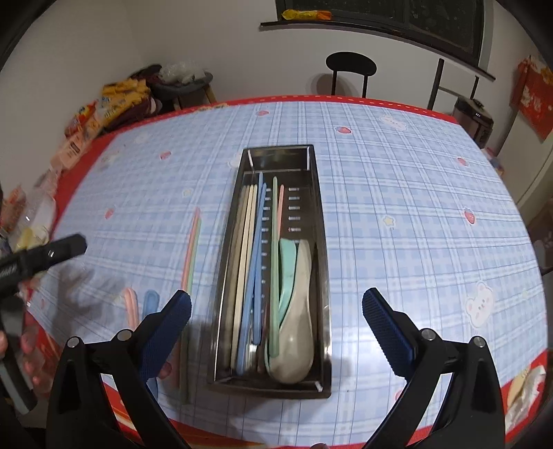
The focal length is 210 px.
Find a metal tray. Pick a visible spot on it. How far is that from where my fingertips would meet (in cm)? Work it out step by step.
Where the fingertips would meet: pixel (277, 288), depth ~ 12.9 cm
Metal tray: pixel (292, 164), depth ~ 29.6 cm
Forward = object depth - fingertip depth = 29.6 - 12.9 = 16.7 cm
Right of the fingertips ~ 2.4 cm
Down from the fingertips ~ -13.0 cm
Distance = sqrt(forward**2 + right**2 + down**2) = sqrt(16.7**2 + 2.4**2 + (-13.0)**2) = 21.3 cm
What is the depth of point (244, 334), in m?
0.178
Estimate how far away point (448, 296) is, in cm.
17.8
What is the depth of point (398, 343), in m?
0.064
